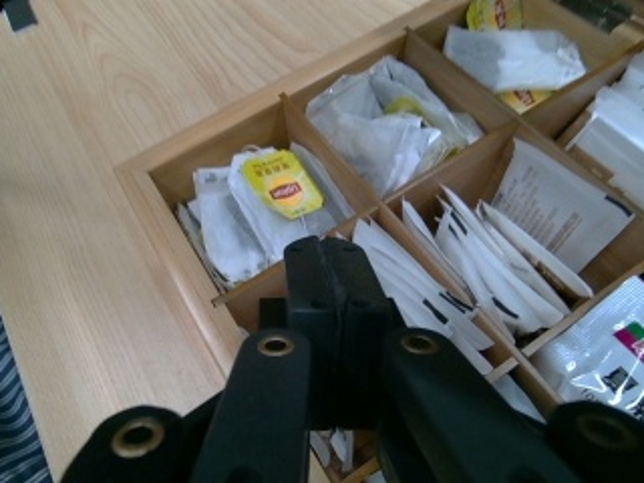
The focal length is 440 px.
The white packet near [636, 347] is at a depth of 13.9 cm.
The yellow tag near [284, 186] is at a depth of 18.6 cm.
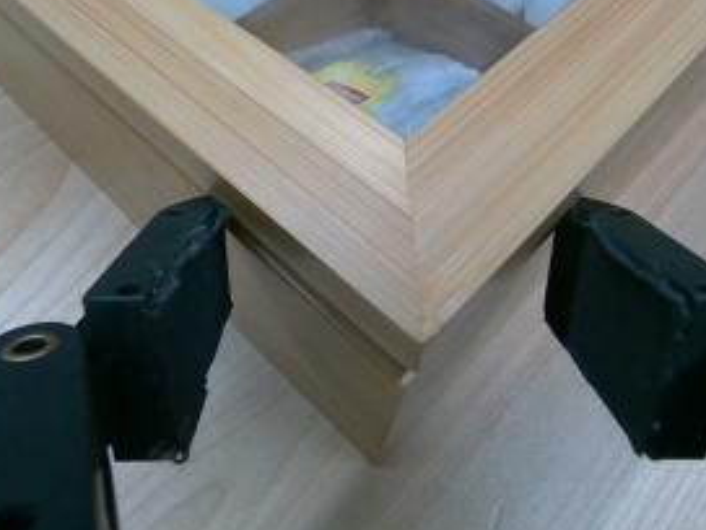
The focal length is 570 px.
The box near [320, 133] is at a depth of 8.5 cm.
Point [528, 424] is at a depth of 15.6 cm.
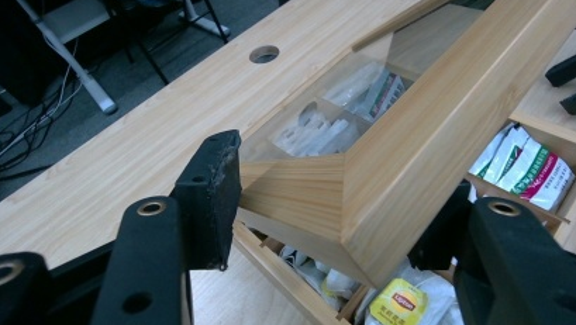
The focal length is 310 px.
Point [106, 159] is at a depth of 40.8 cm.
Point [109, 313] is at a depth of 4.7 cm.
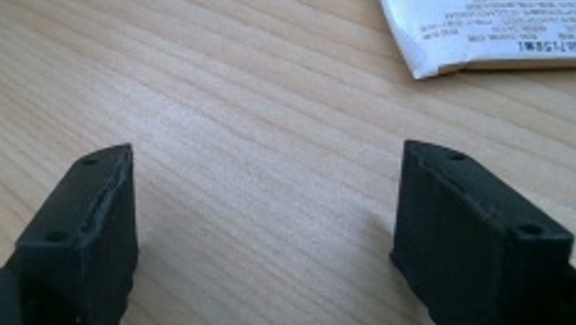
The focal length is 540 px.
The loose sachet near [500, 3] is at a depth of 13.9 cm.
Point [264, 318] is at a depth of 10.2 cm.
